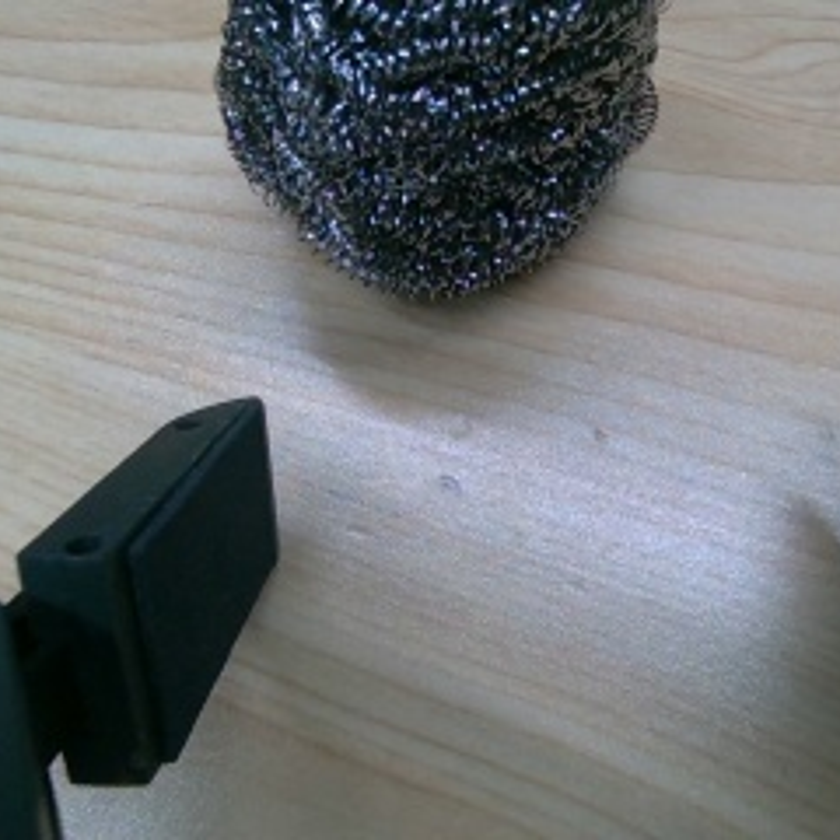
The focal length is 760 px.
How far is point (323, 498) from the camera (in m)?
0.107
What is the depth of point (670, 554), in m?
0.103
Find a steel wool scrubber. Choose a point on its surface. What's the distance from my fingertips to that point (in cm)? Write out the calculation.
Where the fingertips would meet: at (559, 464), depth: about 11.2 cm
Steel wool scrubber: at (442, 120), depth: about 9.0 cm
Ahead = object depth - fingertip depth = 9.0 - 11.2 = -2.2 cm
Right of the fingertips: about -1.6 cm
Down from the fingertips: about -4.2 cm
Total distance = sqrt(ahead^2 + right^2 + down^2) = sqrt((-2.2)^2 + (-1.6)^2 + (-4.2)^2) = 5.0 cm
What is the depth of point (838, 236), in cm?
12.8
